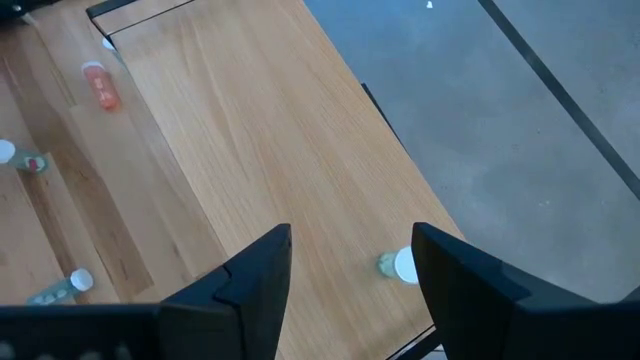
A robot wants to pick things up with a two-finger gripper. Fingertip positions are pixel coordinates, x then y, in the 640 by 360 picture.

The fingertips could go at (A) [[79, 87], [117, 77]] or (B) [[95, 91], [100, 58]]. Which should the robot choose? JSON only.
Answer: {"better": "A", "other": "slips"}

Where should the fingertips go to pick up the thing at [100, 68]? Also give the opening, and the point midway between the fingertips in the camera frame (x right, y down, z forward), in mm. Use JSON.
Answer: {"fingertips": [[84, 90], [116, 76]], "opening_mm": 47, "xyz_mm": [-323, -138, 457]}

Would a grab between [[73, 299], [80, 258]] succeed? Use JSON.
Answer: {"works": true}

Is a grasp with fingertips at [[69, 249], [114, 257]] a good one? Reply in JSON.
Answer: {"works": false, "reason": "misses"}

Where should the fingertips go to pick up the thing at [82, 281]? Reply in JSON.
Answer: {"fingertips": [[67, 255], [97, 304]]}

